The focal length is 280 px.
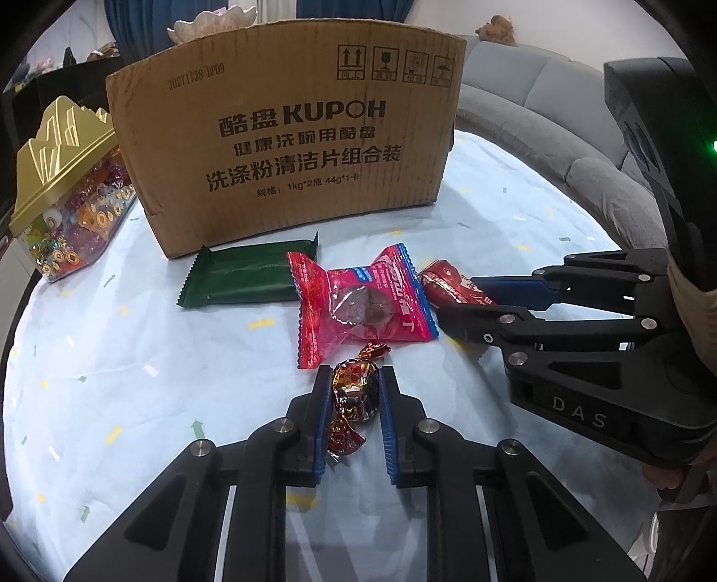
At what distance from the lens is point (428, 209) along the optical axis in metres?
0.223

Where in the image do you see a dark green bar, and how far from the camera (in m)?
(251, 275), 0.160 m

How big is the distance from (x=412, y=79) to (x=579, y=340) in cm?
17.2

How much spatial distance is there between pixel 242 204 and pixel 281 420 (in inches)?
5.79

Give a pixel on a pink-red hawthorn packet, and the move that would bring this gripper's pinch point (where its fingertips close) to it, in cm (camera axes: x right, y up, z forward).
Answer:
(358,299), offset (0.2, 3.7, -0.3)

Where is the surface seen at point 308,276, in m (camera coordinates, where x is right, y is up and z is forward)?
(-0.022, 0.013, 0.128)

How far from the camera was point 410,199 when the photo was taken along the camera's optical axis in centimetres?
21.5

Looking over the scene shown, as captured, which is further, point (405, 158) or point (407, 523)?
point (405, 158)

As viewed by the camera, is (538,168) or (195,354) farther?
(538,168)

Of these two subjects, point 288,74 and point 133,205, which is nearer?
point 288,74

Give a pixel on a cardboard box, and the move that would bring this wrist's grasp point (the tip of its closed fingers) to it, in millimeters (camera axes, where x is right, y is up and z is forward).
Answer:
(287, 139), offset (-42, 136, 13)

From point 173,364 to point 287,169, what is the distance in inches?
5.46

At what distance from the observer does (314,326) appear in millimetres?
124

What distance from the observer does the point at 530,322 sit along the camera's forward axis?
9.0cm

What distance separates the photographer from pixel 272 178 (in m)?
0.162

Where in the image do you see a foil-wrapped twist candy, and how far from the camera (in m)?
(352, 394), 0.108 m

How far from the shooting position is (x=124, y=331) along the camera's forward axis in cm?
13.9

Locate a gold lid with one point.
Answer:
(66, 187)

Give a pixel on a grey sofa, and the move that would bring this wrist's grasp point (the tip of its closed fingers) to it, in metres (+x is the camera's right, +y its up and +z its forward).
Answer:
(560, 139), offset (0.681, 0.585, 0.469)

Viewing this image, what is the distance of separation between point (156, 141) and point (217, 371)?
0.139 metres

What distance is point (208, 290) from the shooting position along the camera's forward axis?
6.04 inches

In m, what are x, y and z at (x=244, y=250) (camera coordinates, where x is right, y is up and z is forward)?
(-0.075, 0.037, 0.174)

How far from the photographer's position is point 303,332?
0.124 metres
